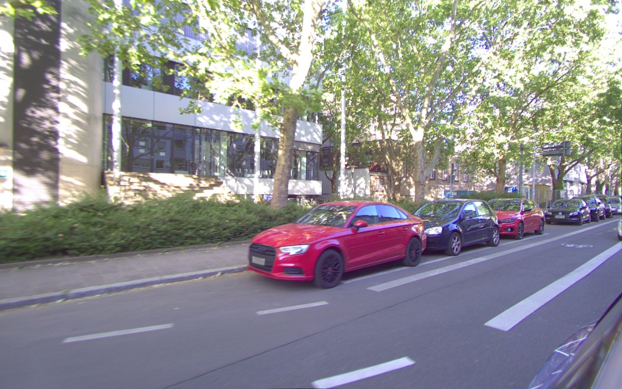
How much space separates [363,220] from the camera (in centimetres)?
585

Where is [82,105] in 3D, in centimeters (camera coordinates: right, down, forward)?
(-926, -338, 1327)

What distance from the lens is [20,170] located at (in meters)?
12.0

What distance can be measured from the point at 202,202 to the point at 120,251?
295 cm

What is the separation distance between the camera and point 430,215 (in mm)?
9046

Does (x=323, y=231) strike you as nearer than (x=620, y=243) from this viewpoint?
Yes

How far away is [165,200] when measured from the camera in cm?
911

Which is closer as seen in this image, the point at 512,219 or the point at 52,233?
the point at 52,233

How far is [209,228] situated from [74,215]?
3.03 metres

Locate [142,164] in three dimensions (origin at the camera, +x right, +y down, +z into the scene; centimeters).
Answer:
(-1368, -211, 2670)

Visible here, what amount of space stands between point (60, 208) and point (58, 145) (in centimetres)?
690

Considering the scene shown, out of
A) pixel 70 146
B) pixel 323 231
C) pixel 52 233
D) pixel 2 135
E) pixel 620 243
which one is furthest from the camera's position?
pixel 70 146

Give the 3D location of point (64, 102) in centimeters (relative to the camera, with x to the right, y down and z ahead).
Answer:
(-961, -336, 1277)

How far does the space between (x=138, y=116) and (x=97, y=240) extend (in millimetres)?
14038

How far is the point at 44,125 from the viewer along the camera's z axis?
1239 centimetres

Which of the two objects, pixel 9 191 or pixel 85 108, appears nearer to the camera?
pixel 9 191

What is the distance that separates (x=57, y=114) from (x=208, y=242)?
30.8 feet

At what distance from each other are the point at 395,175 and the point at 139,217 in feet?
85.1

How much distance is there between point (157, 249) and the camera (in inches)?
294

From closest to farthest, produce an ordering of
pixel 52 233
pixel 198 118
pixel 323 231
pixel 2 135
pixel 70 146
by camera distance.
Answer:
pixel 323 231
pixel 52 233
pixel 2 135
pixel 70 146
pixel 198 118

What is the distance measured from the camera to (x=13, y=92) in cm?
1184

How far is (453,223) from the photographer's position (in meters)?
8.45

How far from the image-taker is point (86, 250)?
6.71m
